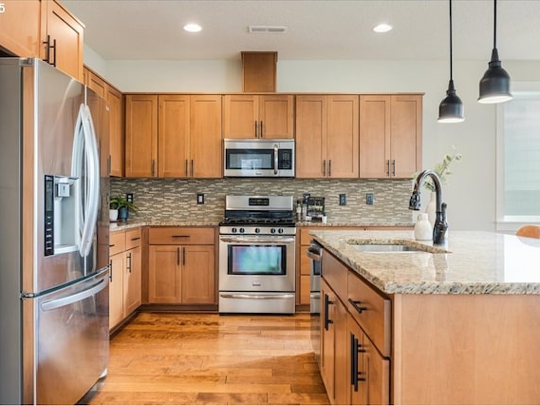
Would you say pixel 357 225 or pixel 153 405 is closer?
pixel 153 405

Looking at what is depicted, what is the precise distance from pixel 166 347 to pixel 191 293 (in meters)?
0.98

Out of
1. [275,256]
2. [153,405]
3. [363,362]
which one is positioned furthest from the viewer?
[275,256]

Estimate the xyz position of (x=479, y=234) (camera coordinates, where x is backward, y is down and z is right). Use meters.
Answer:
(-2.48, 0.21, 1.39)

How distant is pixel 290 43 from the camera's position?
12.6 ft

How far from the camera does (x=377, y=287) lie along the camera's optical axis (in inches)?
44.8

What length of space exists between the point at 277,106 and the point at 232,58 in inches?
33.7

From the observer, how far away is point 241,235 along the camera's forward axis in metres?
3.78

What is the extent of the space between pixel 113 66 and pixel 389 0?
3.13 m

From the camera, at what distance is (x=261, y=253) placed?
378 cm

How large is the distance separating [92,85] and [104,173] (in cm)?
150

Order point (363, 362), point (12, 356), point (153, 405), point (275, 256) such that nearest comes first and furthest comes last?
point (363, 362)
point (12, 356)
point (153, 405)
point (275, 256)

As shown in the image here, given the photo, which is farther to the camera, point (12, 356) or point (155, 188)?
point (155, 188)

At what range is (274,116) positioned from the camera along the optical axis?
401 cm

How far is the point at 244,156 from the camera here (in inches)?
157

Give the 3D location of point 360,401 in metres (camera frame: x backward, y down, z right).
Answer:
(-1.31, 0.70, 0.32)

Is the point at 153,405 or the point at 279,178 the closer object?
the point at 153,405

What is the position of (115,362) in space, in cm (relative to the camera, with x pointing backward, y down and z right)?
(-260, 112, -109)

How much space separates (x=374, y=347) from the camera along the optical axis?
1145mm

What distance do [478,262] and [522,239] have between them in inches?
47.3

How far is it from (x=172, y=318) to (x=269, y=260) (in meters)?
1.12

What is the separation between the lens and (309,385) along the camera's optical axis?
2.30 meters

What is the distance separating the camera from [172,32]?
3.59 m
